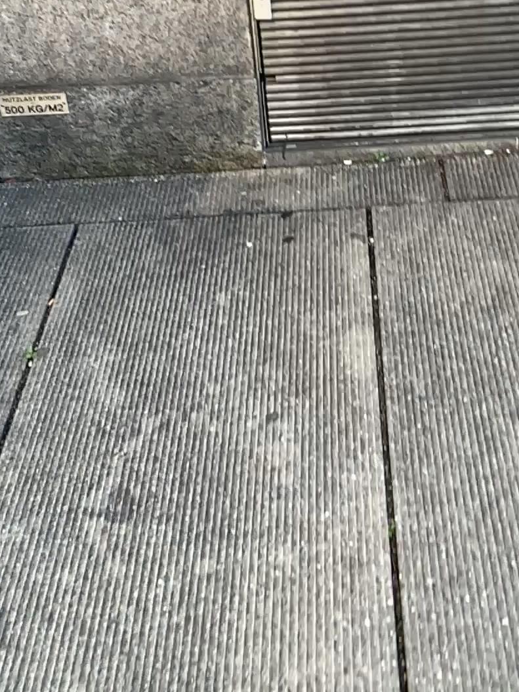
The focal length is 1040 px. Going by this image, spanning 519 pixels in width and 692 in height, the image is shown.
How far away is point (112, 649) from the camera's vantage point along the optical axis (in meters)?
1.72

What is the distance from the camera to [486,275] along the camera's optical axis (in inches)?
92.4

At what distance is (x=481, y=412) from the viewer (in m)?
2.03

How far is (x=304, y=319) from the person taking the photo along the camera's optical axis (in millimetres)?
2302

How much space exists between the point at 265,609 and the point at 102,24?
59.3 inches

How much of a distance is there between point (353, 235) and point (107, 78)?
0.76m

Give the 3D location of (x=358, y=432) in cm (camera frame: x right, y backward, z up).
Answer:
(19, -202, -16)

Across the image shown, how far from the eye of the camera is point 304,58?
2.56 metres

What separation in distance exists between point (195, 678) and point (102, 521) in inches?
14.4

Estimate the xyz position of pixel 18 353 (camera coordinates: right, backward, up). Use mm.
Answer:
(-521, -2294, -15)

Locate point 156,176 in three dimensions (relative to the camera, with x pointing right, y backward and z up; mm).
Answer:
(-279, -2797, 457)

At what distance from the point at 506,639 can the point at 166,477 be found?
0.67 meters

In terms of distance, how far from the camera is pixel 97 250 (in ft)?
8.47

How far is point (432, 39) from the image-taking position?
2.50 m

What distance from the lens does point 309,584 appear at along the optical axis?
1.77 meters

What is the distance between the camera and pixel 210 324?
232cm
